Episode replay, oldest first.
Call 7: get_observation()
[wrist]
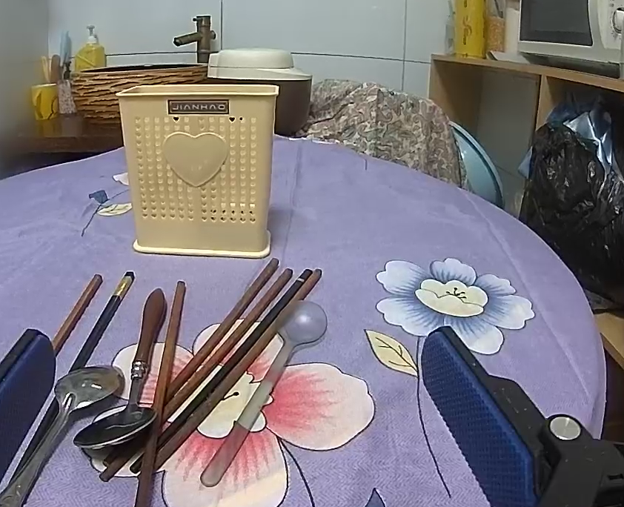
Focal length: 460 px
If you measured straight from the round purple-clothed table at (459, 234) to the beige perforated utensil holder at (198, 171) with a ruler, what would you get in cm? 29.4
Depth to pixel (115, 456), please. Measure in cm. 20.6
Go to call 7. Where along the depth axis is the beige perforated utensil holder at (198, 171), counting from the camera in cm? 38.6
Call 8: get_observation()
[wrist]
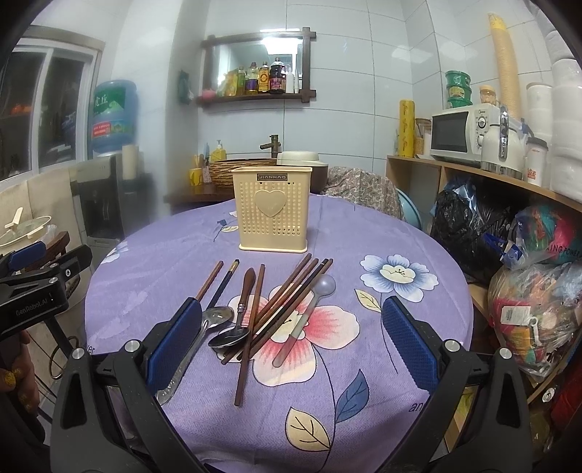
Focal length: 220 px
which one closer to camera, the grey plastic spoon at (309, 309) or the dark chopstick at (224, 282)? grey plastic spoon
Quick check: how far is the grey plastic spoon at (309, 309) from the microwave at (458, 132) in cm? 97.6
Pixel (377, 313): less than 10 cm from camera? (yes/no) No
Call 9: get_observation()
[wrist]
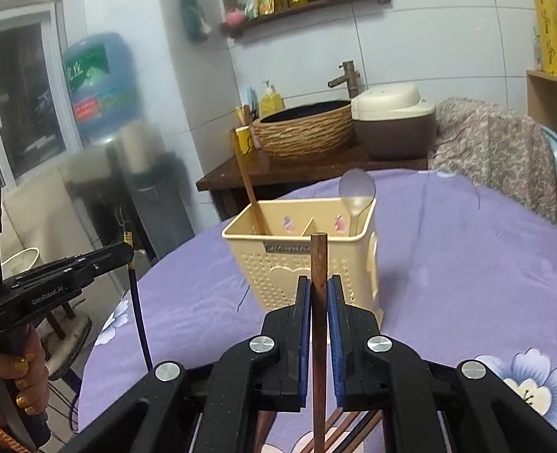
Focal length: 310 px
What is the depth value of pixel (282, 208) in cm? 33.6
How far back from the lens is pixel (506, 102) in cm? 89.9
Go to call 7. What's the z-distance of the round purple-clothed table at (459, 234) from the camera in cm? 49.7
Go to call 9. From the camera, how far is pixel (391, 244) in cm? 45.2
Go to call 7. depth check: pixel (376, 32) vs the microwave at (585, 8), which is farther pixel (376, 32)
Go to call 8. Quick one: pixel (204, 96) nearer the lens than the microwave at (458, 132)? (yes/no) No
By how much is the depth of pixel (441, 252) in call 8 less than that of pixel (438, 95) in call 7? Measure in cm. 101.5
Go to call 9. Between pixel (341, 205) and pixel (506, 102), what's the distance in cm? 113.5
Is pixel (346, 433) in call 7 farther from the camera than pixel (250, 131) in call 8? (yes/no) No
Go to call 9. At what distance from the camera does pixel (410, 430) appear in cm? 4.5
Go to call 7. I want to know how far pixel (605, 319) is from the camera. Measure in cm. 70.0
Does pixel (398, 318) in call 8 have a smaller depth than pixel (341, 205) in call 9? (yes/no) Yes
